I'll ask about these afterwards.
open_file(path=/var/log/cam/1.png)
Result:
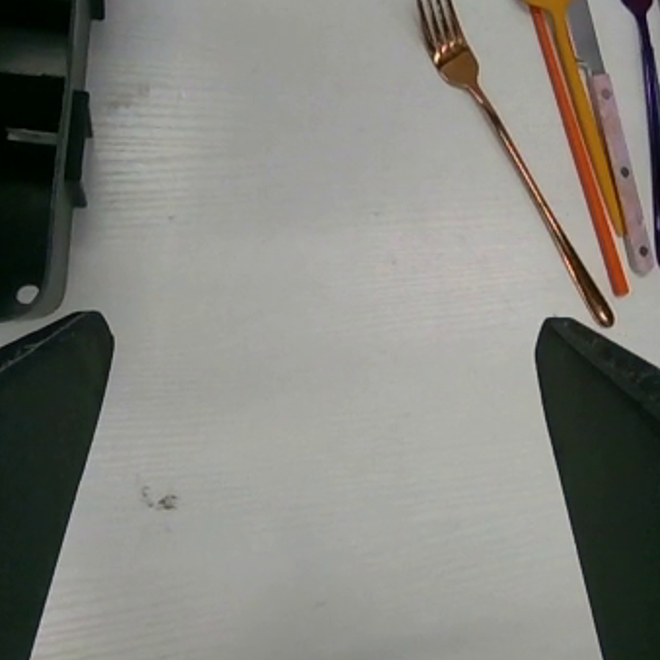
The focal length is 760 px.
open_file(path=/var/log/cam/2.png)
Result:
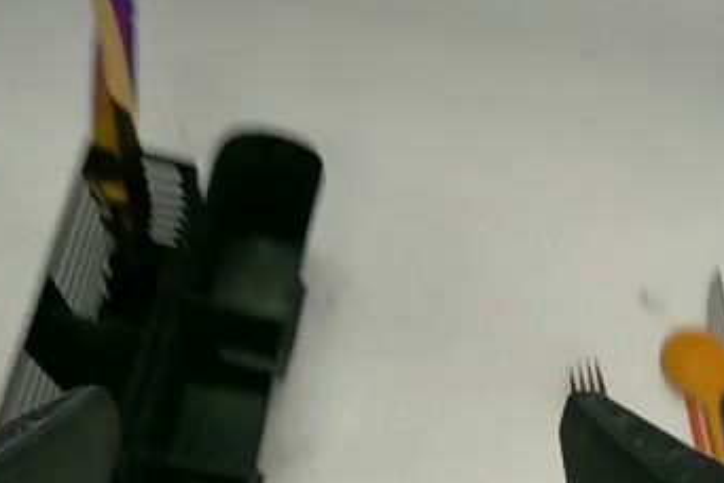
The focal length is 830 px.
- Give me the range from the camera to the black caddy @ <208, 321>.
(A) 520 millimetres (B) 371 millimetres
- (B) 371 millimetres
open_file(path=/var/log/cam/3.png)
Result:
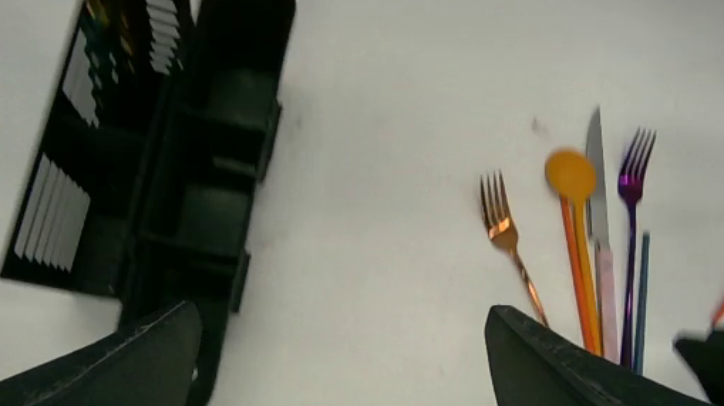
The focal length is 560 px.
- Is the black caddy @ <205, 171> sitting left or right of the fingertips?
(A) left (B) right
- (A) left
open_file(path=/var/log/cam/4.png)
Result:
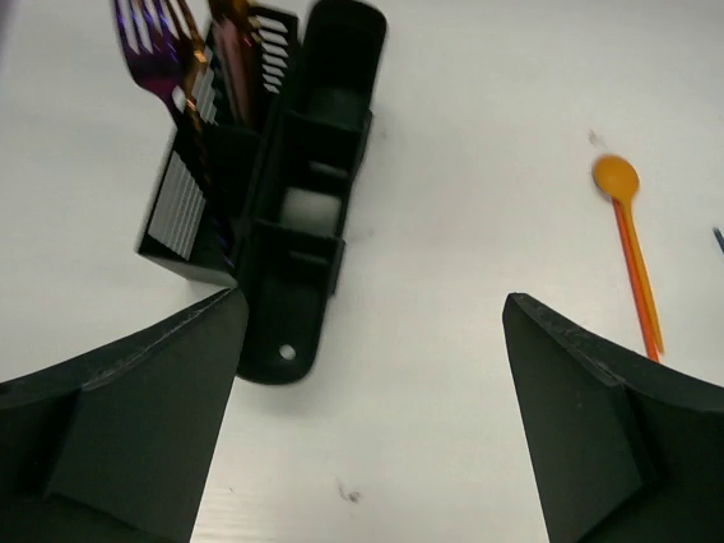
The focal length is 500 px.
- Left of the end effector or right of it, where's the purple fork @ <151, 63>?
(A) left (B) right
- (A) left
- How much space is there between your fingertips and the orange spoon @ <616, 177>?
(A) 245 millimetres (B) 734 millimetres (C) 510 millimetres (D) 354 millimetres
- (D) 354 millimetres
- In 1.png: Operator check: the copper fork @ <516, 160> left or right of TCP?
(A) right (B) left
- (A) right
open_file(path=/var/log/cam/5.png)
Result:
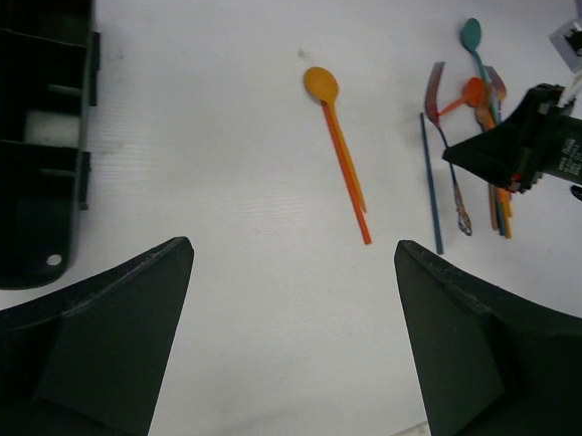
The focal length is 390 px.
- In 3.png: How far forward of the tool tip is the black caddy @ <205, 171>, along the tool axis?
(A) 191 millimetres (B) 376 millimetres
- (A) 191 millimetres
